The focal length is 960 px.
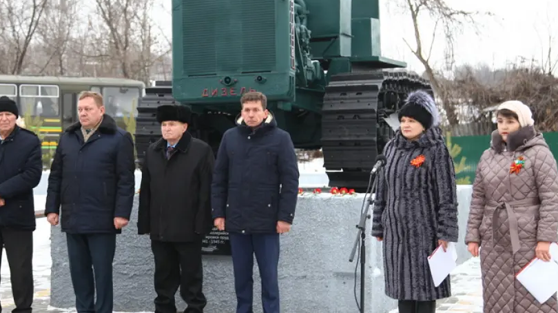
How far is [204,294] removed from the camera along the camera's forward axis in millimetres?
8254

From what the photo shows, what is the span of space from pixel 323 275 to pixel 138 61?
33412 millimetres

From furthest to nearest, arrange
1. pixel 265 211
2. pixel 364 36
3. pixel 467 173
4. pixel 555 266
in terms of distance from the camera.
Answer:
pixel 467 173
pixel 364 36
pixel 265 211
pixel 555 266

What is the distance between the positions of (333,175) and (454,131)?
21.5 meters

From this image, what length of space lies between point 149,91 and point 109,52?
1190 inches

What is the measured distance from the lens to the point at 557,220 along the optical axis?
18.3ft

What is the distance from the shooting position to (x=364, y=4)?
12500 mm

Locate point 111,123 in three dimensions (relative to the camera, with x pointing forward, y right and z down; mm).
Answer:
(7567, -1323, -265)

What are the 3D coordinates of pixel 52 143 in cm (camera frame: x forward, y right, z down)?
(2890, -689, -41)

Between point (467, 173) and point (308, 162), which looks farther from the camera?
point (308, 162)

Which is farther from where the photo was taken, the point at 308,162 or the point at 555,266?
the point at 308,162

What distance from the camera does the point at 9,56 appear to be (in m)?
40.6

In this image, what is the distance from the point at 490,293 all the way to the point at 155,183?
8.98 ft

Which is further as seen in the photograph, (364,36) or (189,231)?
(364,36)

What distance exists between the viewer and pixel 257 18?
9943 mm

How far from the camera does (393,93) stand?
11325mm

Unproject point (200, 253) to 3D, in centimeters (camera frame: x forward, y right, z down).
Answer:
(742, -60, 75)

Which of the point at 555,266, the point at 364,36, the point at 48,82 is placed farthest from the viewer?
the point at 48,82

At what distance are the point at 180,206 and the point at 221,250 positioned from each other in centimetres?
104

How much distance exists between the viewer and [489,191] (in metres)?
5.90

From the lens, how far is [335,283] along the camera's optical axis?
25.8ft

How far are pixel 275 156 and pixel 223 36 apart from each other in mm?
3311

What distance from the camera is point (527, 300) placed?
226 inches
